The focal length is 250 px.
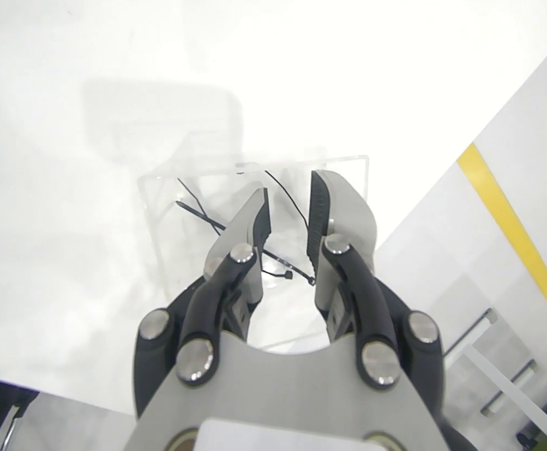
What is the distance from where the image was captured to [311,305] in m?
0.19

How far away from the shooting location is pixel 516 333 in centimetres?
143.3

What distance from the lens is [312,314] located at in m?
0.19

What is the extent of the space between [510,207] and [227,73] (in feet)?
4.87

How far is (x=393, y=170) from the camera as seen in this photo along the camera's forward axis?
6.23 inches

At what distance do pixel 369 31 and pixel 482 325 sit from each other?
1702 mm

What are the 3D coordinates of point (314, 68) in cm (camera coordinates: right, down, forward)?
(2.3, -8.8, 12.3)

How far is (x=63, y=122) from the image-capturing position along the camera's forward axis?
0.373ft

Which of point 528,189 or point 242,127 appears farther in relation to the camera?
point 528,189

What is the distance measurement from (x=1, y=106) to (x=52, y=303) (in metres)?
0.10

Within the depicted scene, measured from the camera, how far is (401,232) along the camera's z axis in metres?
1.01

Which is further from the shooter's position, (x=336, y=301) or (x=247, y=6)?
(x=247, y=6)

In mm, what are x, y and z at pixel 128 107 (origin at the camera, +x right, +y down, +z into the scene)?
(-70, -58, 115)

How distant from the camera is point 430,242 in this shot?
1053 mm

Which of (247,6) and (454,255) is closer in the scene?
(247,6)

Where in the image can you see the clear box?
(344, 159)

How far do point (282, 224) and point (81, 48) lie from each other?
5.17 inches

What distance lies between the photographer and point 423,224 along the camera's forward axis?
1011 millimetres
